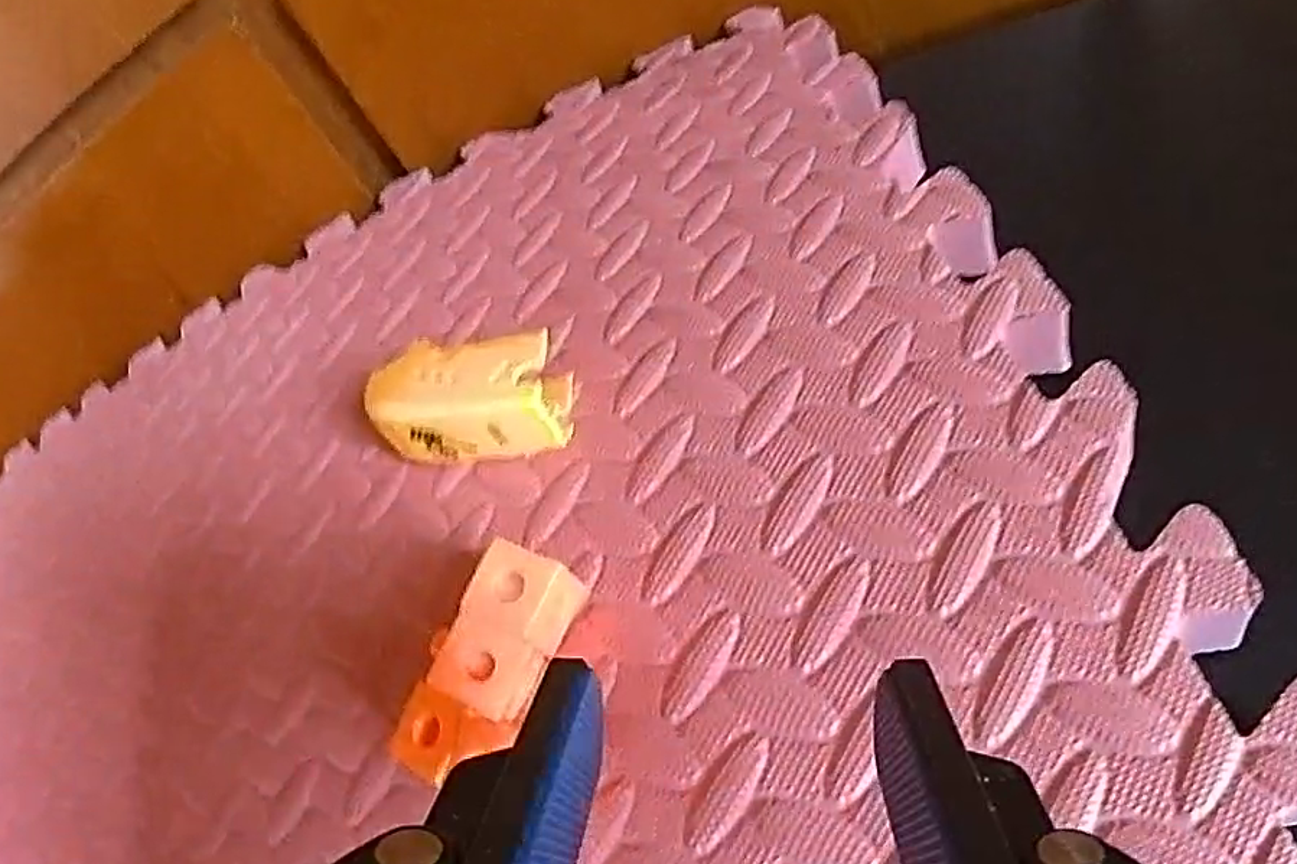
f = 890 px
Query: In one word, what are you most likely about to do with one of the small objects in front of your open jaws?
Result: Grasp
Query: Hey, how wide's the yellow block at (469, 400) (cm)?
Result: 3.5 centimeters
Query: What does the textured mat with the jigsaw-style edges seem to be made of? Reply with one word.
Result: Foam
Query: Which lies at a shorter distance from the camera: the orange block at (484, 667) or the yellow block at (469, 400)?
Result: the orange block
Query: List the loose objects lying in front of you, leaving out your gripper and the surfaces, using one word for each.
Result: Blocks, wedge
